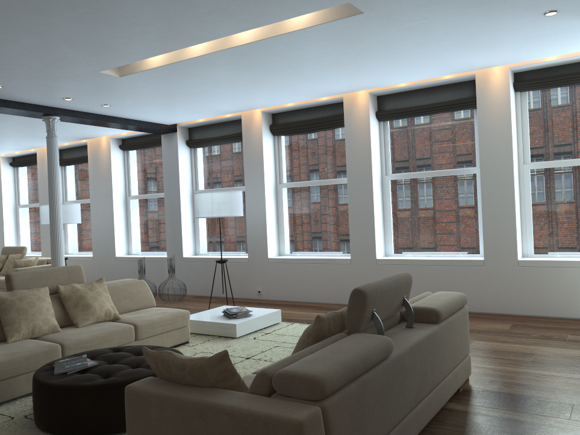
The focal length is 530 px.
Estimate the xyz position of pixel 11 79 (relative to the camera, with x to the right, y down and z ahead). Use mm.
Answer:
(-3078, -1529, 5873)

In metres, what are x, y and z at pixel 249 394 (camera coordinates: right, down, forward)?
(-0.18, 0.78, 2.36)

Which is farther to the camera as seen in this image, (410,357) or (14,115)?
(14,115)

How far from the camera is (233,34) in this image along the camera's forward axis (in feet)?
15.6

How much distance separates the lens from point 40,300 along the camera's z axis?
4830mm

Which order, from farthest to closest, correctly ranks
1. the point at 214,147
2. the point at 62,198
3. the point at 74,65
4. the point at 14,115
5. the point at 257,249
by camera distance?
the point at 62,198, the point at 214,147, the point at 257,249, the point at 14,115, the point at 74,65

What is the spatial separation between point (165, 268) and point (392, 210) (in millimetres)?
4360

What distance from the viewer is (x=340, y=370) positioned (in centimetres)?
236

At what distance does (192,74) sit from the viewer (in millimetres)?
6037

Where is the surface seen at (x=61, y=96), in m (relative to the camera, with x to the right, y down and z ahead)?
(-2.93, -1.54, 6.80)

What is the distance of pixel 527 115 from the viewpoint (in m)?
6.72

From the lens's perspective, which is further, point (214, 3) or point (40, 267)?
point (40, 267)

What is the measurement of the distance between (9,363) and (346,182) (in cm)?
524

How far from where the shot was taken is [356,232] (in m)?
7.63

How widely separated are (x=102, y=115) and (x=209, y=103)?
1.75m

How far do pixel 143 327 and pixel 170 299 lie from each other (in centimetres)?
388

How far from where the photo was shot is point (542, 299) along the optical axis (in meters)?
6.36

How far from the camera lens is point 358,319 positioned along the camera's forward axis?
9.85 feet

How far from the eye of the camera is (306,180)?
848cm

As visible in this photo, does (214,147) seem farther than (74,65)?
Yes

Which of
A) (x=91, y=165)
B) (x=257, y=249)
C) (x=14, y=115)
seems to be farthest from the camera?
(x=91, y=165)

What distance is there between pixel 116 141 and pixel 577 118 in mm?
8006

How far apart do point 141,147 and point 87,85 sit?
4.00 metres
